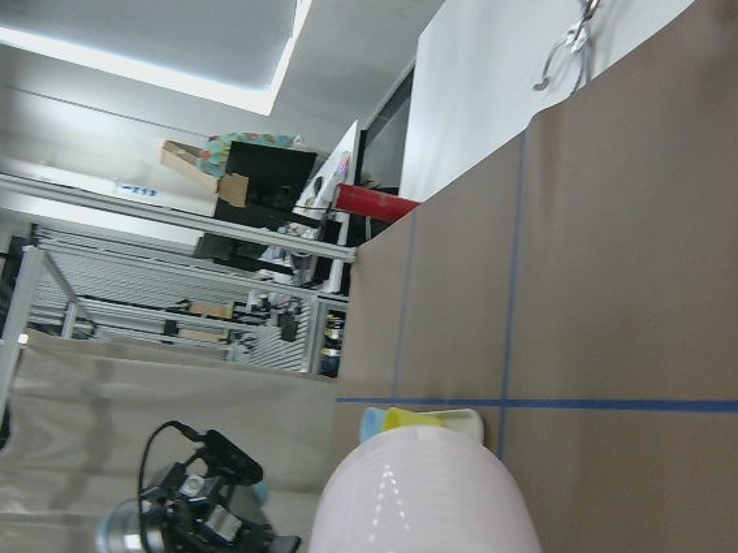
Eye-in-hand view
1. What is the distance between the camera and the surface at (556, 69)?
38.6 inches
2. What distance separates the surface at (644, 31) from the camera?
32.0 inches
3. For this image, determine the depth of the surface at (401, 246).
46.3 inches
